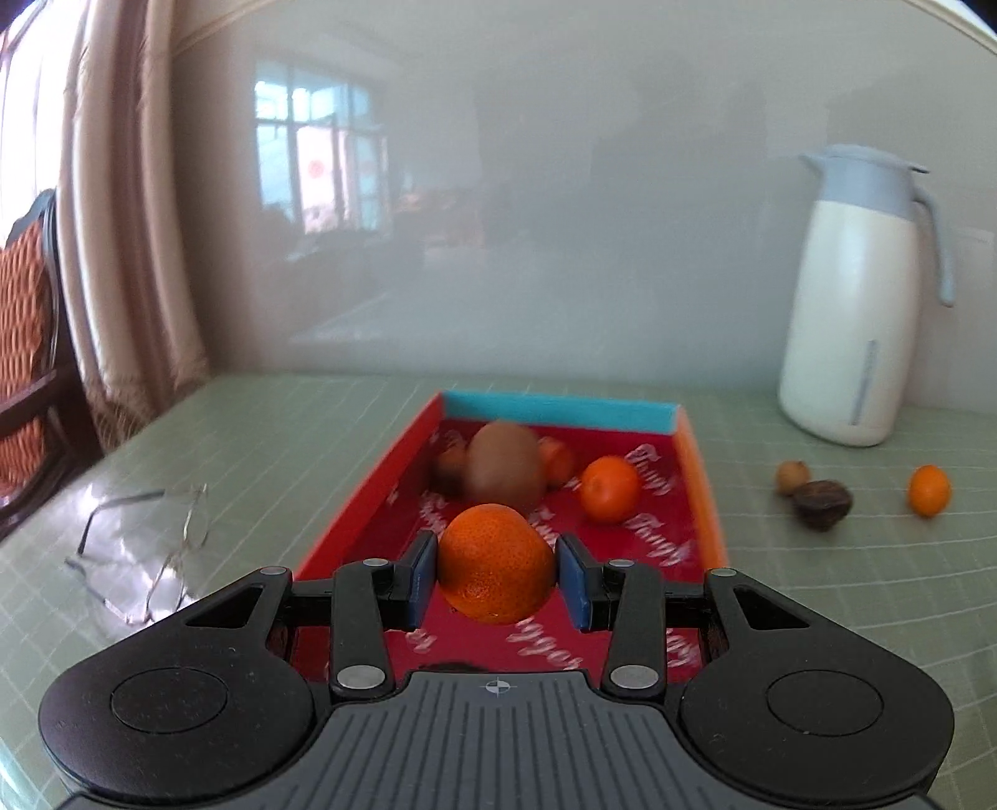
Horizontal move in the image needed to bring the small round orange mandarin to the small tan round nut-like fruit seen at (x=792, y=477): right.
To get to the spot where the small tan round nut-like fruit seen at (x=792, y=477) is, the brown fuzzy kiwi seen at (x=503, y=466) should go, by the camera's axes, 20 cm to the right, 1 cm down and 1 cm forward.
